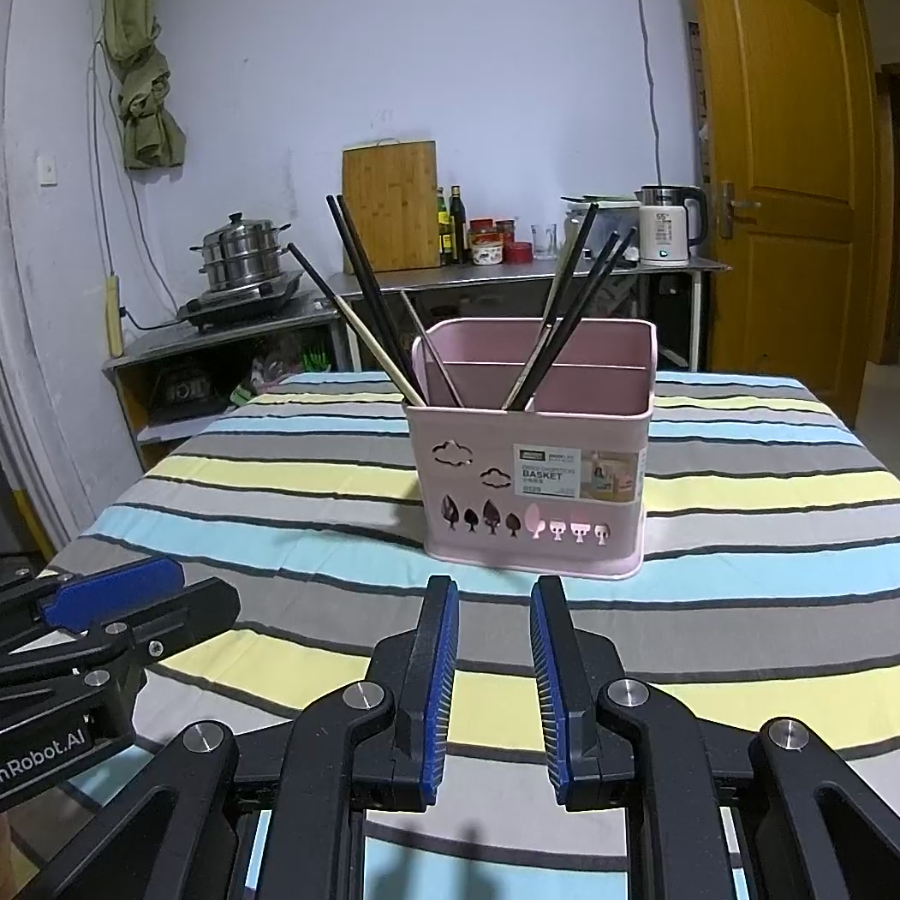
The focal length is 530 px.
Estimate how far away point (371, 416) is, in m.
0.568
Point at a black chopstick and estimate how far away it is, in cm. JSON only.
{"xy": [571, 317], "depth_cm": 25.7}
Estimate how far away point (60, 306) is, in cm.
98.0
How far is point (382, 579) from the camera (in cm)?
33.1
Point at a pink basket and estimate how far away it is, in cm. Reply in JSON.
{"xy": [543, 486], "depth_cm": 30.5}
